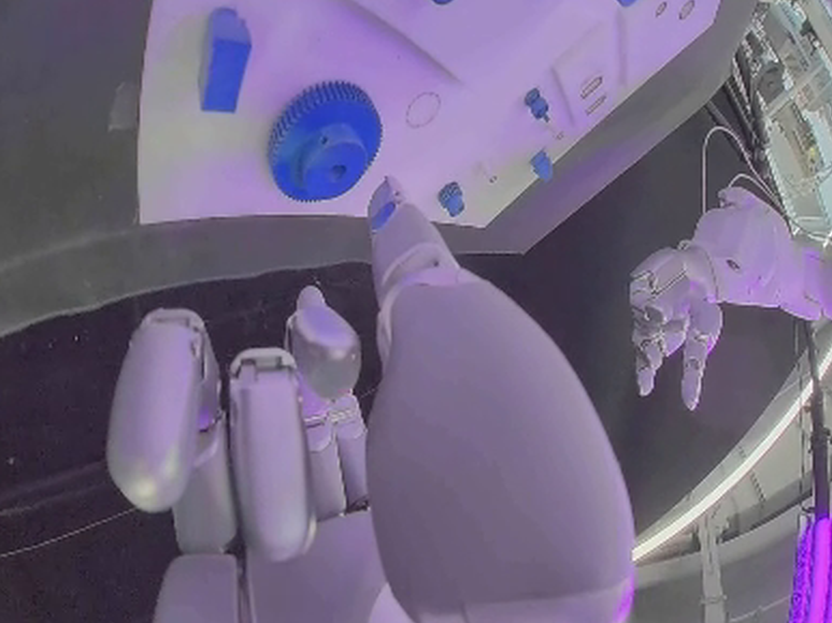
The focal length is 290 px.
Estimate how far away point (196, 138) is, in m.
0.10
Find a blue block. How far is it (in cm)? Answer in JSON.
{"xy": [222, 61], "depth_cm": 6.0}
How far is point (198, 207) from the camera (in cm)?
13.0
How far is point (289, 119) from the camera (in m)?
0.11
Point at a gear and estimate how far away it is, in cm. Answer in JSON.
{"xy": [327, 140], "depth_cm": 11.8}
